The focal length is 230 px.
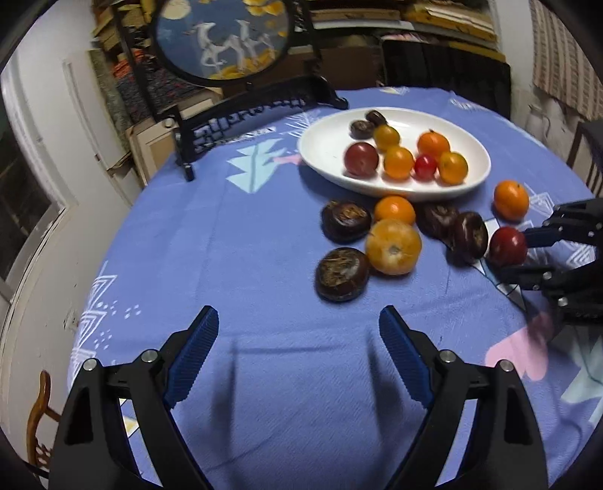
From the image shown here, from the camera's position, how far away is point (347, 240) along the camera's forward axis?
0.19 m

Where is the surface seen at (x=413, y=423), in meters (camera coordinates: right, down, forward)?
(0.067, 0.102, 0.094)

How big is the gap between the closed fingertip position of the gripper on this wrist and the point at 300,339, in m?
0.03

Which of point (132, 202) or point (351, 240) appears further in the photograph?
point (132, 202)

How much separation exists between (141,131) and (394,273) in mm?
1466

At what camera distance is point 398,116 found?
12.53 inches

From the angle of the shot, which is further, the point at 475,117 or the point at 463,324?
the point at 475,117

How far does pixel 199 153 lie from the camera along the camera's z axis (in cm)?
40.9

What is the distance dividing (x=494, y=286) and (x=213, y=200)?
0.33m

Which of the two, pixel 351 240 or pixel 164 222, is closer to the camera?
pixel 351 240

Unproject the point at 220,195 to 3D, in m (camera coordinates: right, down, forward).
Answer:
(-0.105, -0.071, 0.295)

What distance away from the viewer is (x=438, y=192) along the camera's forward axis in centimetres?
16.9

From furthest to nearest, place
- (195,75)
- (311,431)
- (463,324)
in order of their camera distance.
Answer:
(195,75) → (463,324) → (311,431)

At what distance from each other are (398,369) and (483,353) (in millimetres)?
88

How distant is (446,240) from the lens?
17.4cm

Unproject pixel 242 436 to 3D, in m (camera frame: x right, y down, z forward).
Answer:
(-0.035, 0.118, 0.106)

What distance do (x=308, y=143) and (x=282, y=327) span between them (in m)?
0.23

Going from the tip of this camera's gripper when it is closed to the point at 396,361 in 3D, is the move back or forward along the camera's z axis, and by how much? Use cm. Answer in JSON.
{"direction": "back", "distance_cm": 4.3}

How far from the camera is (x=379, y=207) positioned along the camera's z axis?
0.593ft

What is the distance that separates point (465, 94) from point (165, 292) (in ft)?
7.89

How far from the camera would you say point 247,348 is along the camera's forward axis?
0.15 meters

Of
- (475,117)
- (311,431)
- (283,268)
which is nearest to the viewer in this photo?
(311,431)

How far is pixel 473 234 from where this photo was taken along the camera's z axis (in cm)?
14.5

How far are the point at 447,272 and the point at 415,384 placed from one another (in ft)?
0.40

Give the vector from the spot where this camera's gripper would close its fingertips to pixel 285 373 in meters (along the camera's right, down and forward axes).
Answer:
(-0.008, 0.046, 0.004)

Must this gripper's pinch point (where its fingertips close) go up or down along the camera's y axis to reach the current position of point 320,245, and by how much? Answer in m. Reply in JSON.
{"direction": "up", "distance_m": 0.037}

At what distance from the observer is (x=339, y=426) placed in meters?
0.10
